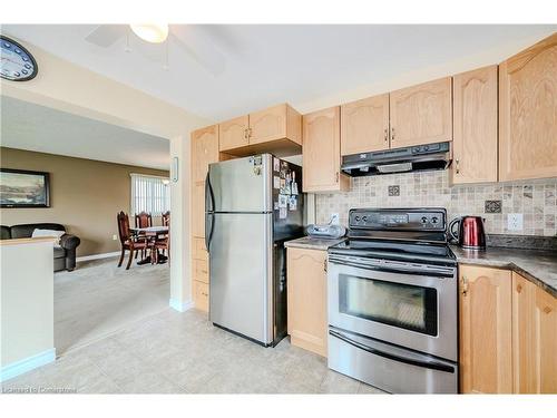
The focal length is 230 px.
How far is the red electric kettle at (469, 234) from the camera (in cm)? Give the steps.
Edges: (448, 232), (485, 232)
Actual size ~ 25.6 cm
Size in the image = 485 - 448 = 37 px
Distance from the camera = focal length * actual size / size in the image = 230 * 25.6 / 37 = 159.1 cm
